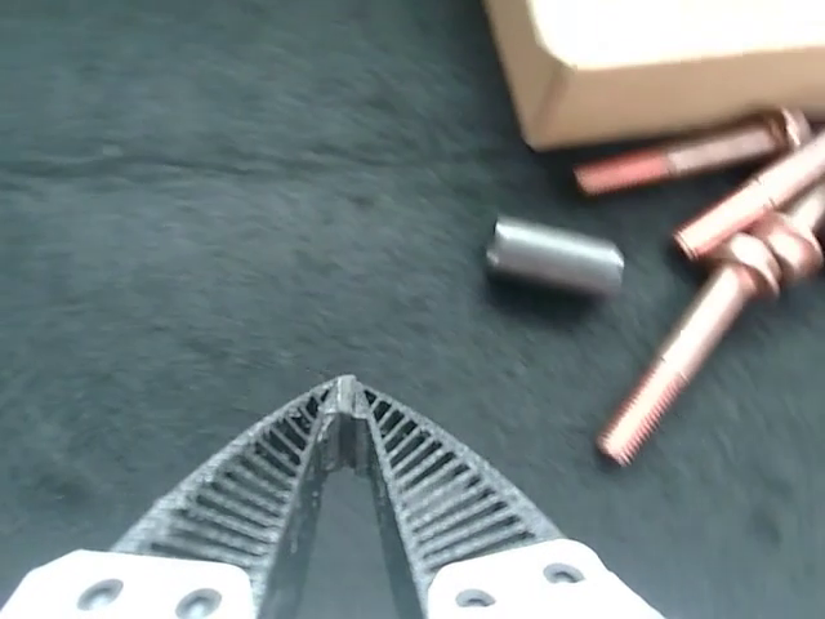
Question: What's the span of the loose sleeve along its longest direction? No need to be exact.
Answer: around 4 cm

Question: Depth reading at the loose sleeve? No need to be exact.
Answer: around 15 cm

